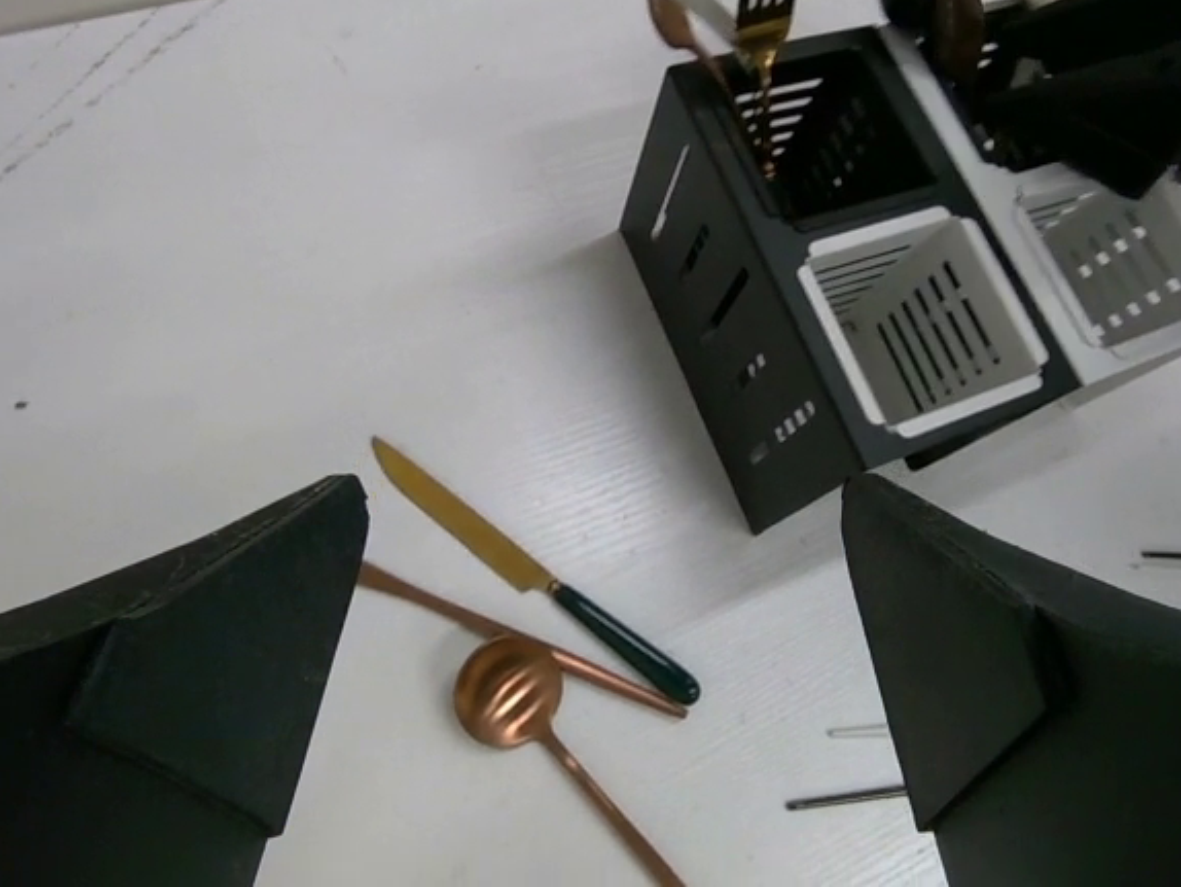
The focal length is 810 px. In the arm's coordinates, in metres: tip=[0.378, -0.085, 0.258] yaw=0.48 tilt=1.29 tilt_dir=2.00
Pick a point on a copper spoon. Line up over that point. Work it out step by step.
Copper spoon: pixel (511, 680)
Spot straight below the gripper: (535, 636)
Offset right in the image ≈ -0.009 m
Offset up in the image ≈ -0.020 m
Image right, in the arm's axes = (cos(yaw), sin(yaw)) = (cos(0.48), sin(0.48)) = (0.887, 0.462)
Image up, in the arm's axes = (-sin(yaw), cos(yaw)) = (-0.462, 0.887)
Move = offset right * image right + offset up * image up = -0.009 * (0.887, 0.462) + (-0.020) * (-0.462, 0.887) = (0.001, -0.022) m
Target = tip + move = (0.378, -0.085) + (0.001, -0.022) = (0.379, -0.107) m
Distance to move = sqrt(0.001^2 + (-0.022)^2) = 0.022 m
Lined up to begin with (within 0.02 m)? 0.022 >= 0.02, so no
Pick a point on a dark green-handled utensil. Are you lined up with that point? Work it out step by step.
Dark green-handled utensil: pixel (503, 556)
Spot straight below the gripper: (535, 636)
Offset right in the image ≈ -0.015 m
Offset up in the image ≈ 0.037 m
Image right, in the arm's axes = (cos(yaw), sin(yaw)) = (cos(0.48), sin(0.48)) = (0.887, 0.462)
Image up, in the arm's axes = (-sin(yaw), cos(yaw)) = (-0.462, 0.887)
Move = offset right * image right + offset up * image up = -0.015 * (0.887, 0.462) + 0.037 * (-0.462, 0.887) = (-0.030, 0.026) m
Target = tip + move = (0.378, -0.085) + (-0.030, 0.026) = (0.348, -0.059) m
Distance to move = sqrt((-0.030)^2 + 0.026^2) = 0.040 m
Lined up (within 0.02 m)? 0.040 >= 0.02, so no
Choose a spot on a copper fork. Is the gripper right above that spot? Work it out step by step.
Copper fork: pixel (768, 1)
Spot straight below the gripper: (535, 636)
Offset right in the image ≈ 0.072 m
Offset up in the image ≈ 0.216 m
Image right, in the arm's axes = (cos(yaw), sin(yaw)) = (cos(0.48), sin(0.48)) = (0.887, 0.462)
Image up, in the arm's axes = (-sin(yaw), cos(yaw)) = (-0.462, 0.887)
Move = offset right * image right + offset up * image up = 0.072 * (0.887, 0.462) + 0.216 * (-0.462, 0.887) = (-0.036, 0.225) m
Target = tip + move = (0.378, -0.085) + (-0.036, 0.225) = (0.342, 0.140) m
Distance to move = sqrt((-0.036)^2 + 0.225^2) = 0.228 m
Lined up (within 0.02 m)? 0.228 >= 0.02, so no
